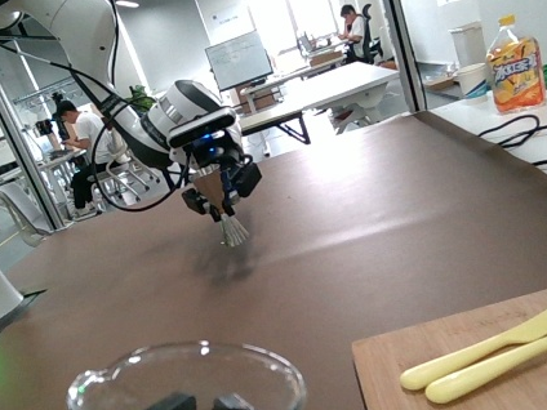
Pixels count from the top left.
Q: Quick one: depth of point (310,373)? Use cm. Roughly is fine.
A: 48 cm
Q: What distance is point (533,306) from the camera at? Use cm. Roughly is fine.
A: 44 cm
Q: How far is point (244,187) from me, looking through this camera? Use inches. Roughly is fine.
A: 31 in
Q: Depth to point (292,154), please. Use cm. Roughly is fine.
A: 148 cm
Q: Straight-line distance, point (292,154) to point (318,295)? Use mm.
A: 898 mm
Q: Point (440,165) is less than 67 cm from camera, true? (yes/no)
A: No
